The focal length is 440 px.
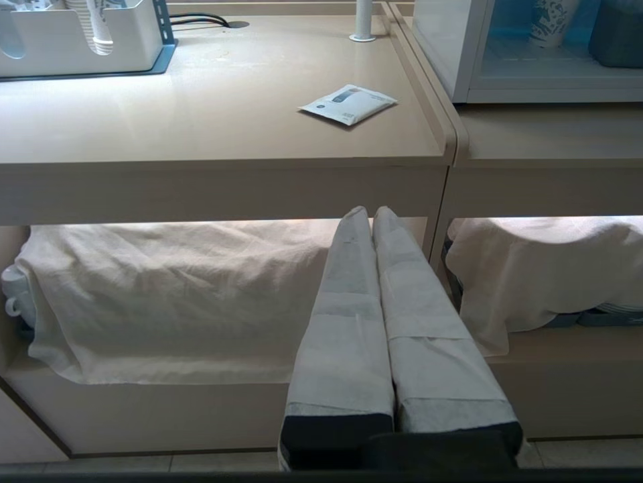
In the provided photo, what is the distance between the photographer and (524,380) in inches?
37.37

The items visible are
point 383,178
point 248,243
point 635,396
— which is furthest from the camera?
point 635,396

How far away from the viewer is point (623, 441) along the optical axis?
1.163 m

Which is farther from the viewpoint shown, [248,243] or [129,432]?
[129,432]

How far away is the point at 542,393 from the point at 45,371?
108.8 centimetres

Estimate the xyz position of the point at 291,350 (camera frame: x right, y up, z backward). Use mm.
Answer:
(-63, -223, -894)

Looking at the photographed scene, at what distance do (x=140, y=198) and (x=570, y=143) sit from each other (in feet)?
1.937

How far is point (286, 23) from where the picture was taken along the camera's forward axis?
1023mm

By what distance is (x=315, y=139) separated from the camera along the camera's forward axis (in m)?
0.593

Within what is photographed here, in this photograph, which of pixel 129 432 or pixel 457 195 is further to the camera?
pixel 129 432

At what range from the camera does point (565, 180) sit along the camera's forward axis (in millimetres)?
586

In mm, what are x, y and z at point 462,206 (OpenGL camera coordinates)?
(202, 50, -624)

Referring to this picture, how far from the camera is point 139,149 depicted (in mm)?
583

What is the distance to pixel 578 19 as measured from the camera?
2.293ft

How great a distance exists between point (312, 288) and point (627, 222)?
628 millimetres

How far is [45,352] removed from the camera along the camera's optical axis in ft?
2.977

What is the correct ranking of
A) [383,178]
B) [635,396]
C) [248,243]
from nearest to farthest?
[383,178] → [248,243] → [635,396]

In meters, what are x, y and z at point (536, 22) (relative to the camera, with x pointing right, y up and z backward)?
(0.348, 0.355, -0.702)

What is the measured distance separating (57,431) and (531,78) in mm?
1239

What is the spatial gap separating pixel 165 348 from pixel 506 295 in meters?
0.711

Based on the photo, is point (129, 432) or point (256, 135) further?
point (129, 432)

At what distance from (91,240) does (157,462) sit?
2.081ft

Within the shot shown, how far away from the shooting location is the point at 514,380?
3.125ft
